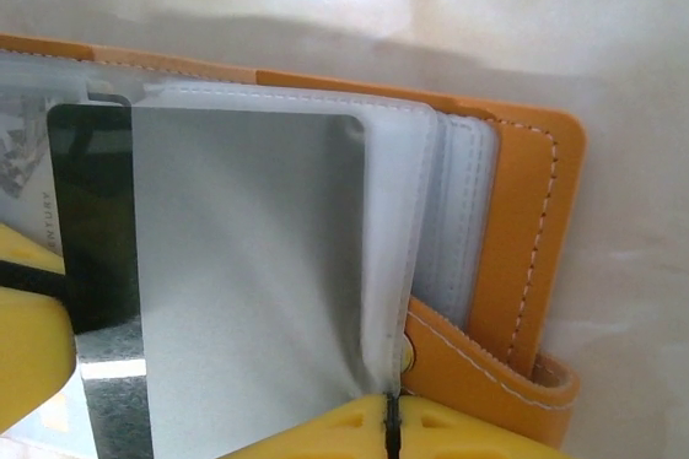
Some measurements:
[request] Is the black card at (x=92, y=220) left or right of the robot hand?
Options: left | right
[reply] left
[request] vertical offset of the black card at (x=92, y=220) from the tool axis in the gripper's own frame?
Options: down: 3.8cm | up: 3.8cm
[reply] up: 3.8cm
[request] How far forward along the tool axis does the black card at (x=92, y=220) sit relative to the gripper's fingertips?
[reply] 1.0cm
